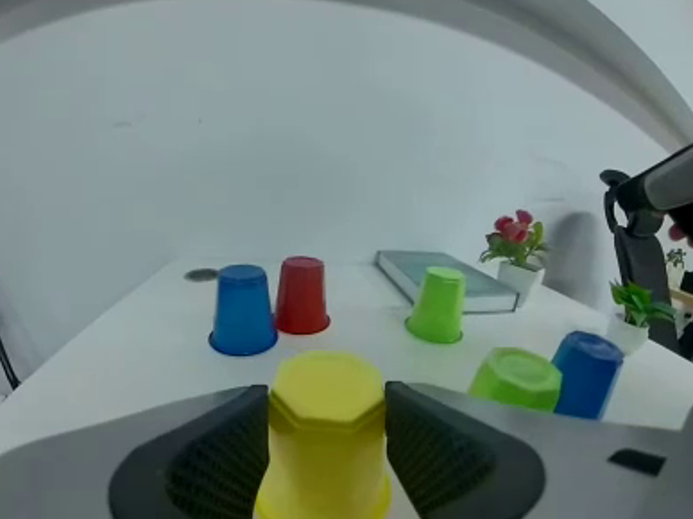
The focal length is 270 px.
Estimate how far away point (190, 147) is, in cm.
48.4
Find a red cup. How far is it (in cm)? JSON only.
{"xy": [301, 306], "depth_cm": 29.5}
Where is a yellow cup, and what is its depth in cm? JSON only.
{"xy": [321, 433], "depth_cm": 10.2}
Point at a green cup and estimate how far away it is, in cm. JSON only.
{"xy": [437, 317], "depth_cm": 29.1}
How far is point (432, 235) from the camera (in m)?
0.601
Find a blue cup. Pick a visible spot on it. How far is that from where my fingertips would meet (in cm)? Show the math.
Where the fingertips would meet: pixel (343, 380), depth ≈ 11.0 cm
Blue cup: pixel (242, 326), depth ≈ 24.9 cm
Forward = object depth − fingertip depth = 24.9 − 11.0 = 13.9 cm
Right of the fingertips ≈ -8.7 cm
Down from the fingertips ≈ 1.4 cm
Total distance = √(forward² + right² + down²) = √(13.9² + (-8.7)² + 1.4²) = 16.5 cm
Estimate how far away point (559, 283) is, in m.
0.710
